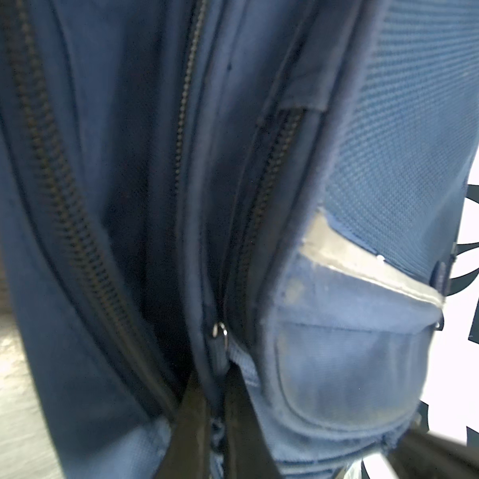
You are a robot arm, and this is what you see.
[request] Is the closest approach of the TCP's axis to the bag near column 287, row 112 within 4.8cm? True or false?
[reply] False.
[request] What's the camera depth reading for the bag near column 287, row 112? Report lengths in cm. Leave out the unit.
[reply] 5.8
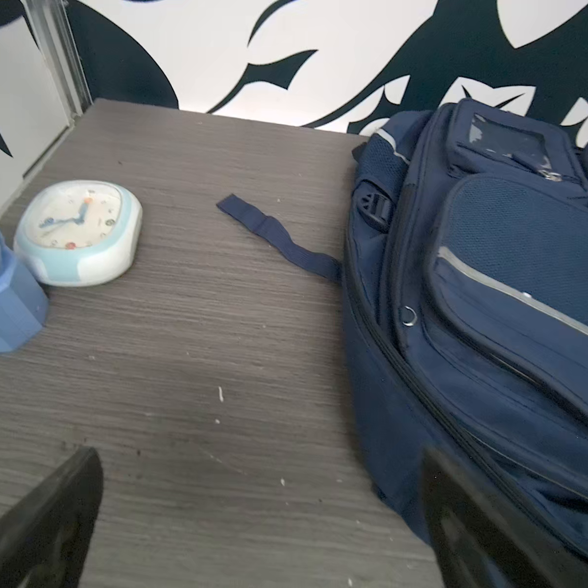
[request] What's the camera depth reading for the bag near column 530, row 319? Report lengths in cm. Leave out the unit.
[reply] 20.5
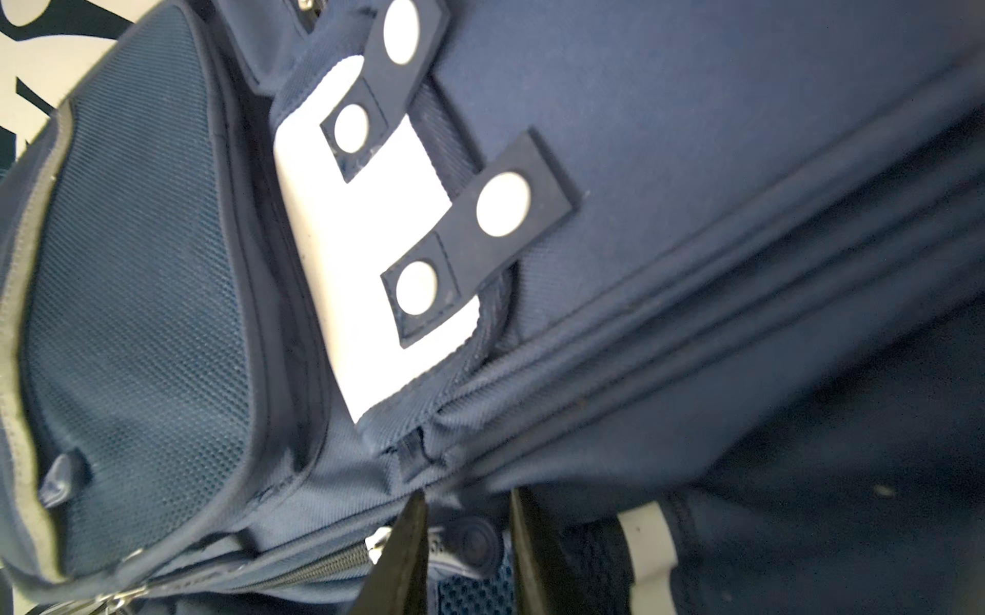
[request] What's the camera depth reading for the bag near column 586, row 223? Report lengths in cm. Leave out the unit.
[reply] 7.3
